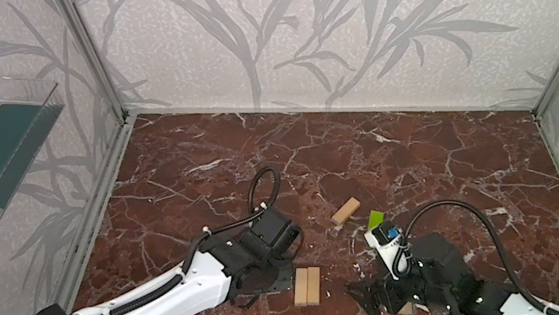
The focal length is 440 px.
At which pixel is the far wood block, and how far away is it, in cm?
(347, 207), 103.3 cm
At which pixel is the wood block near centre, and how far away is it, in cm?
(313, 276), 92.3 cm
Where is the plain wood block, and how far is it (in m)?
(300, 277), 0.917 m
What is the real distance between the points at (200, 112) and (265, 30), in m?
0.324
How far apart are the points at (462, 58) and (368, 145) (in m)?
0.337
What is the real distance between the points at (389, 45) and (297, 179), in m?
0.415
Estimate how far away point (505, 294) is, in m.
0.615
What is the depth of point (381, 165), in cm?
112.4
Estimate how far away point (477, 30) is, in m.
1.099
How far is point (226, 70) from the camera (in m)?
1.182
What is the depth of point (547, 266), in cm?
95.2
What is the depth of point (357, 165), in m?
1.129
